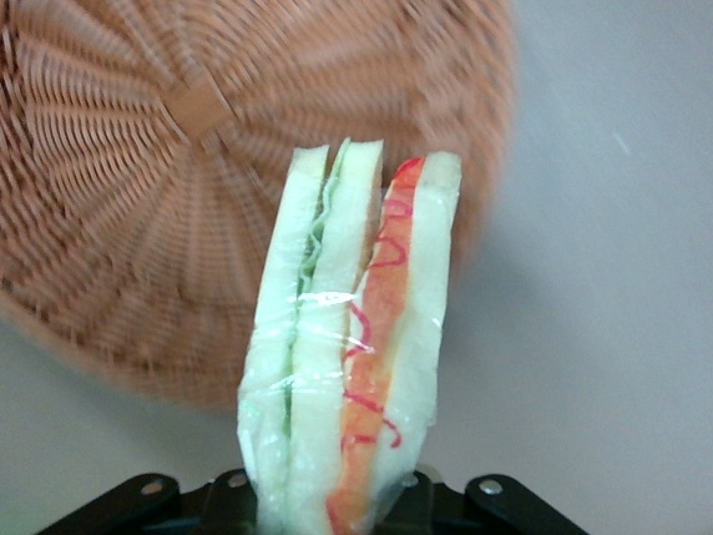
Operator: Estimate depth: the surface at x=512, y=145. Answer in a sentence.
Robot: Measured from the camera, the surface at x=512, y=145 is 9.5 inches away.
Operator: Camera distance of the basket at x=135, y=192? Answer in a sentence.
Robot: Looking through the camera, the basket at x=135, y=192 is about 10.7 inches away.
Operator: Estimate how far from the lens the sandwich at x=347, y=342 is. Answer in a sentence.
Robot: By my estimate, the sandwich at x=347, y=342 is 4.6 inches from the camera.
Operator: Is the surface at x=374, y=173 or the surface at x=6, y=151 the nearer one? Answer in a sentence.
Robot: Measured from the camera, the closer of the surface at x=374, y=173 and the surface at x=6, y=151 is the surface at x=374, y=173.
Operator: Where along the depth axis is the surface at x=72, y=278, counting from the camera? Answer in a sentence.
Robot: The depth of the surface at x=72, y=278 is 10.9 inches.
